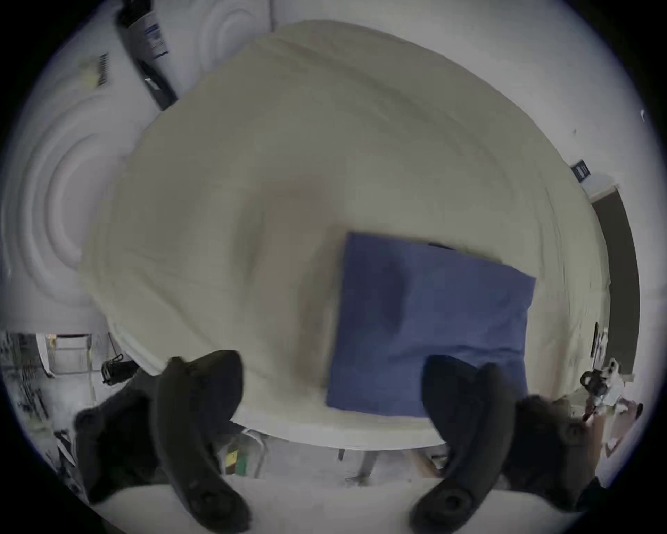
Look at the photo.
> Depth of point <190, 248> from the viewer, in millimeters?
224 millimeters
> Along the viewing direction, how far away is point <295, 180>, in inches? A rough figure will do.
9 inches
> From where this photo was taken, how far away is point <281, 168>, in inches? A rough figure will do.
9 inches
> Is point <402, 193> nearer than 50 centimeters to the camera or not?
yep
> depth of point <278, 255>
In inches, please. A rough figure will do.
9 inches
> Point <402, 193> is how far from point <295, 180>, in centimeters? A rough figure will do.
14 centimeters
